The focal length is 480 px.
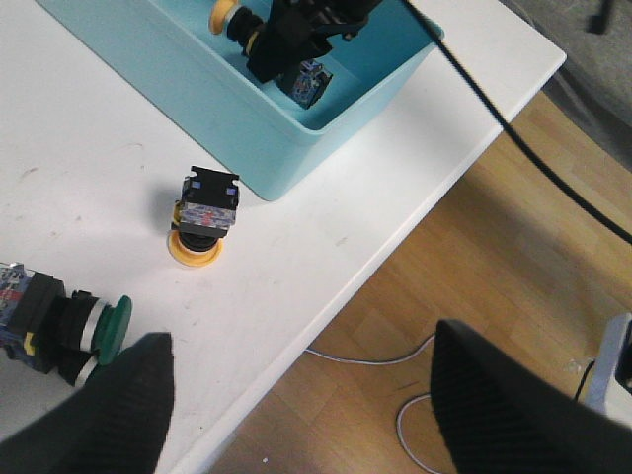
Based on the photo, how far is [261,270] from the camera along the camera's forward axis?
375 mm

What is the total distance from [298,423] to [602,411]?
793mm

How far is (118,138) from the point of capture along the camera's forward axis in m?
0.394

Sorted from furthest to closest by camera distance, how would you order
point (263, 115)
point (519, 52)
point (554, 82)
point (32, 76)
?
point (554, 82) → point (519, 52) → point (32, 76) → point (263, 115)

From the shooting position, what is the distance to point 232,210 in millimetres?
303

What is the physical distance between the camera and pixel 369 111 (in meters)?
0.450

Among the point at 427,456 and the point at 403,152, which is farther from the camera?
the point at 427,456

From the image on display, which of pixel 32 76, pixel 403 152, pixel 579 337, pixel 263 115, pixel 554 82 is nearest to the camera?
pixel 263 115

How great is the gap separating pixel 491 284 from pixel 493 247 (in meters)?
0.144

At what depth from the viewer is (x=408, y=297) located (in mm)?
1342

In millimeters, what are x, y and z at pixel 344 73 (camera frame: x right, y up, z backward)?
(31, 160, -548)

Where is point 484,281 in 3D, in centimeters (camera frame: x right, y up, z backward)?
(50.8, -20.2, -147.2)

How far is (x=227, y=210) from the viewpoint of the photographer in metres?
0.303

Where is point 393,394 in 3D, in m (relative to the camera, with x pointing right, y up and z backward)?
(0.187, -0.436, -1.183)

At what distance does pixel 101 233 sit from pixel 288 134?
0.494 feet

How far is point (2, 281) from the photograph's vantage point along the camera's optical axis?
0.250m

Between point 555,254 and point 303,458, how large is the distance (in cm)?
111.1

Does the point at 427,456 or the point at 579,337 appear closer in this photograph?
the point at 427,456

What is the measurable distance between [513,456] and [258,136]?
1.014 feet

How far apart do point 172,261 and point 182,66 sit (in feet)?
0.482

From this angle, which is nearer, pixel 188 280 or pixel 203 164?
pixel 188 280

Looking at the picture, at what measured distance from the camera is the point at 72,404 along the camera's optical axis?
8.0 cm

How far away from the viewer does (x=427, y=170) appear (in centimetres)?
51.3
